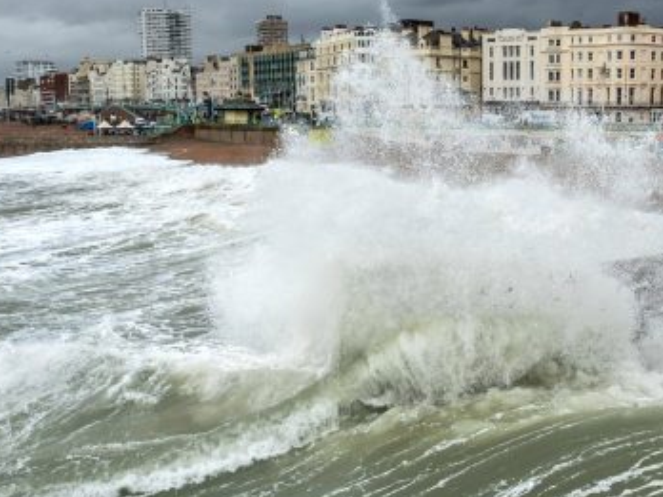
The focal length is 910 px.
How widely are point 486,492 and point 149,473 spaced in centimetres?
261

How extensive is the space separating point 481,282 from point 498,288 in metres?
0.18

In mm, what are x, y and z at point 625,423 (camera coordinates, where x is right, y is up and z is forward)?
(2300, -1390, 6871)

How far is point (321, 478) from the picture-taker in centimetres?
675

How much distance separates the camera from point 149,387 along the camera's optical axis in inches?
367

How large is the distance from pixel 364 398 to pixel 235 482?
1.64m

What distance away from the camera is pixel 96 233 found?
940 inches

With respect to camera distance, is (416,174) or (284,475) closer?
(284,475)

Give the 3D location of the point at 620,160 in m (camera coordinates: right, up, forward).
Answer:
(9.96, 3.04, 30.23)

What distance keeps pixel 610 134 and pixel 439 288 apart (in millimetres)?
47951

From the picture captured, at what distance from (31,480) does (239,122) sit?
75715mm

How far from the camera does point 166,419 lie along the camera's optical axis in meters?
8.45

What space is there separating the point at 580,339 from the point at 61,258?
1366cm

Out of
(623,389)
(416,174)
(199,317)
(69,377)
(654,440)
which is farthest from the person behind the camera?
(416,174)

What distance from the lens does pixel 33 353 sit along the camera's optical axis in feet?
33.8

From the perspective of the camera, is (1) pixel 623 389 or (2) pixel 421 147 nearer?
(1) pixel 623 389

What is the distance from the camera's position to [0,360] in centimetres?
1013

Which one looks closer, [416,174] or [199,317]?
[199,317]

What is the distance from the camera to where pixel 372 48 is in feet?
55.7

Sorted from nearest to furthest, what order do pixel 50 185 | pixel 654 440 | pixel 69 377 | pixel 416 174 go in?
pixel 654 440, pixel 69 377, pixel 416 174, pixel 50 185

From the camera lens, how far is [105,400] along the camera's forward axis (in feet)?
29.7

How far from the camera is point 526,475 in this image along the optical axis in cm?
622

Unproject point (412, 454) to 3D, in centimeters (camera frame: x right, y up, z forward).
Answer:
(63, -153, 688)
